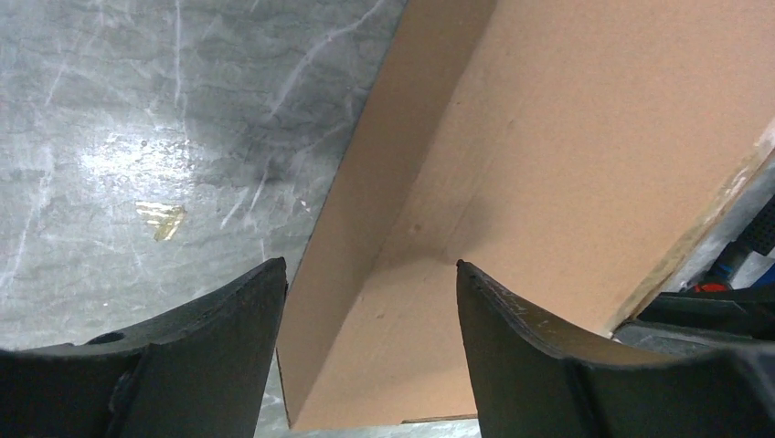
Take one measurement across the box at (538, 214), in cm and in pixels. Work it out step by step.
True span: about 20.5 cm
Endpoints: (321, 214), (720, 214)
Span in the image = 720 - 321 = 399 px
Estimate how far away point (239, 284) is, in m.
0.114
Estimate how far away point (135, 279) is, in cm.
18.3
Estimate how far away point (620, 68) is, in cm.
13.2
